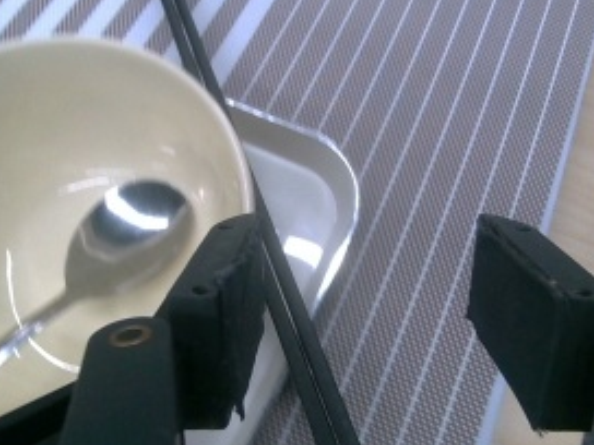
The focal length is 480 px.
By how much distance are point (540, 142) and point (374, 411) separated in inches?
5.34

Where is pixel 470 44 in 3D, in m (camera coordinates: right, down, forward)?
(0.084, -0.086, 0.222)

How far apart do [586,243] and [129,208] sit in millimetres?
191

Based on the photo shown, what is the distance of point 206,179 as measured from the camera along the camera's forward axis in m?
0.17

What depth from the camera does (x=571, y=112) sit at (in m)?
0.21

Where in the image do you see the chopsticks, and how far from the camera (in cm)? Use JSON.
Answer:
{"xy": [284, 304], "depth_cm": 16.9}

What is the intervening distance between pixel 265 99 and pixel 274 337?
0.11 m

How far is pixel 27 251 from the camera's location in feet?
0.58

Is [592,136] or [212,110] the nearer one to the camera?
[212,110]

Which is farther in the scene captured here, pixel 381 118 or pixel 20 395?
pixel 381 118

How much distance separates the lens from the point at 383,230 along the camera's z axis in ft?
0.64

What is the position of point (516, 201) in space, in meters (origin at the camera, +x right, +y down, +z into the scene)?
(0.094, -0.009, 0.197)

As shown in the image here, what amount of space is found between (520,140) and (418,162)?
0.05m

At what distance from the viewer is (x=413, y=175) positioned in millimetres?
202

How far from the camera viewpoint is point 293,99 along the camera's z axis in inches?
8.51

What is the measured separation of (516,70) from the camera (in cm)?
21.7

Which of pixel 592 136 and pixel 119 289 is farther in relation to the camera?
pixel 592 136

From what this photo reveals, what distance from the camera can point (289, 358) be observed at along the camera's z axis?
0.530ft
